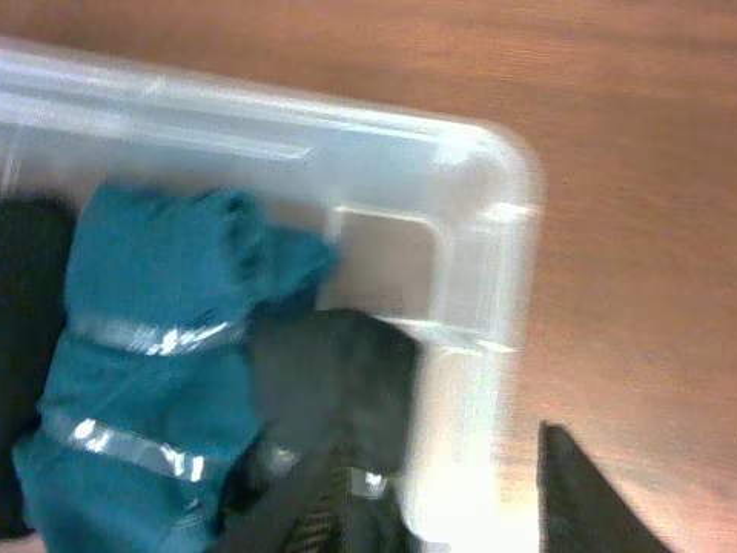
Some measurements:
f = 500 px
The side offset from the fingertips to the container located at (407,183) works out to 0.009 meters to the left.
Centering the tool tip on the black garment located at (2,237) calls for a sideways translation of 0.222 meters to the left.
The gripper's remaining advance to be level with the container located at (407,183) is 0.193 meters.
